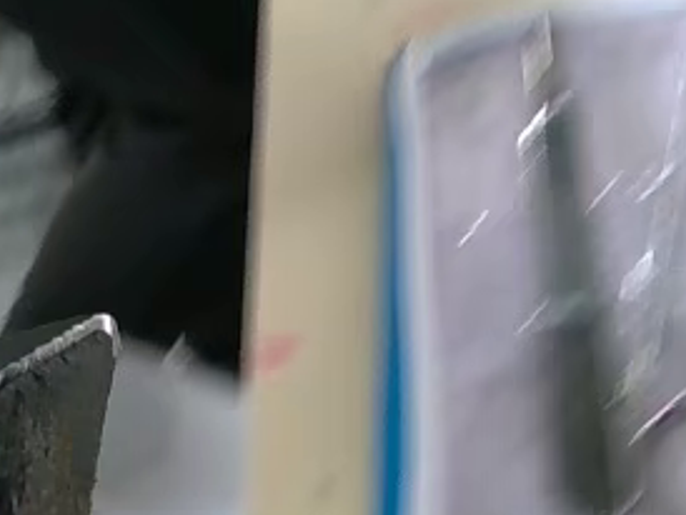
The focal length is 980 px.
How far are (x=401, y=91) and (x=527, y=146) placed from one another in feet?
0.142

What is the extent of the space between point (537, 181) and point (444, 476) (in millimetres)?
66

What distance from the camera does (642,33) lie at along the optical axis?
0.211m

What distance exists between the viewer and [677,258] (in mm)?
166

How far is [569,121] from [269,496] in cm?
9.7

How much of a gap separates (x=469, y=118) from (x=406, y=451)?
8.5 cm

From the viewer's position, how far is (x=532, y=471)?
0.148 m

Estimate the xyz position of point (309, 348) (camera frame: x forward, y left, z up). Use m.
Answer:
(0.184, 0.006, -0.017)

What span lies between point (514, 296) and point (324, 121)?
8.1cm

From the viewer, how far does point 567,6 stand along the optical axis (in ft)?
0.756

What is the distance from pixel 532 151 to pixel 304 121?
0.206 feet

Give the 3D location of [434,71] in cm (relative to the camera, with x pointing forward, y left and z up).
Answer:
(23.3, -2.2, 4.4)

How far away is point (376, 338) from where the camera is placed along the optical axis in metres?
0.180

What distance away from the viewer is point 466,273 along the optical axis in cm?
18.2

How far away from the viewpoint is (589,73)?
20.8 cm

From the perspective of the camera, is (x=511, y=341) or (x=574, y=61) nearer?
(x=511, y=341)

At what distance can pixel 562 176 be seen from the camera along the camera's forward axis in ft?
0.625

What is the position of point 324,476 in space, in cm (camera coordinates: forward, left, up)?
(16.2, 0.3, -3.6)

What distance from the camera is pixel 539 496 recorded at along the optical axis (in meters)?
0.145
